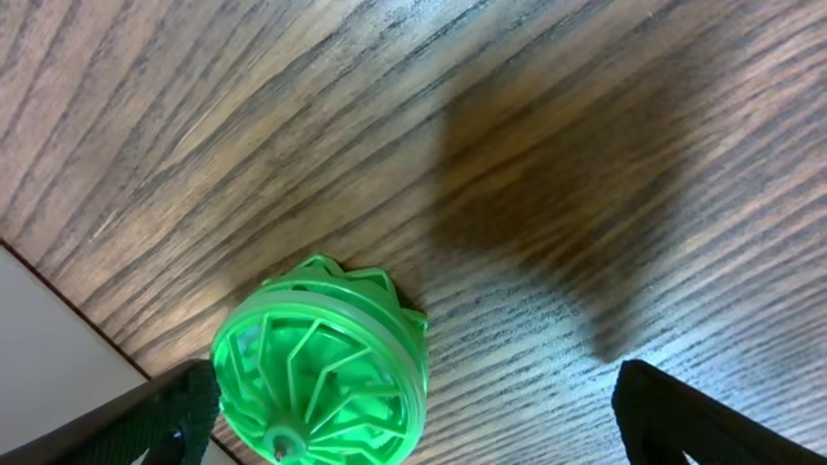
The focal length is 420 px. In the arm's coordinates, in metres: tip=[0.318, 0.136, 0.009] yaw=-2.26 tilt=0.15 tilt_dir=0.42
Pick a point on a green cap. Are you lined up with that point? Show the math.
Green cap: pixel (319, 349)
Spot straight below the gripper: (408, 384)
Offset right in the picture: about -0.018 m
Offset up in the picture: about 0.012 m
Picture right, in the arm's axes = (cos(yaw), sin(yaw)) = (cos(-2.26), sin(-2.26)) = (-0.636, -0.772)
Picture up, in the arm's axes = (-sin(yaw), cos(yaw)) = (0.772, -0.636)
Move = offset right * picture right + offset up * picture up = -0.018 * (-0.636, -0.772) + 0.012 * (0.772, -0.636) = (0.021, 0.006) m
Goal = tip + move = (0.318, 0.136) + (0.021, 0.006) = (0.339, 0.142) m
Distance to move = sqrt(0.021^2 + 0.006^2) = 0.022 m
Lined up (within 0.02 m)? 0.022 >= 0.02, so no
